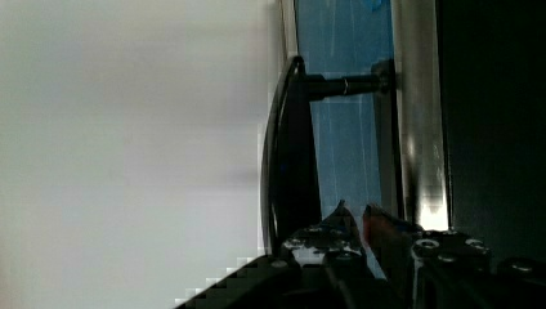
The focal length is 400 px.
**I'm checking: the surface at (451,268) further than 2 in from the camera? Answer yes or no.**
Yes

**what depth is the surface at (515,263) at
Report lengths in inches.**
Roughly 4.3 in

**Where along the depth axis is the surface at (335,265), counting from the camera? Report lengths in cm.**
Roughly 10.5 cm

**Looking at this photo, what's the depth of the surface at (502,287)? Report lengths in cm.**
Roughly 8.5 cm

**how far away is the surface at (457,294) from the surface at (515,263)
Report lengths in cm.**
Roughly 2.7 cm

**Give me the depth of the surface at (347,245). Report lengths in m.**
Roughly 0.124 m

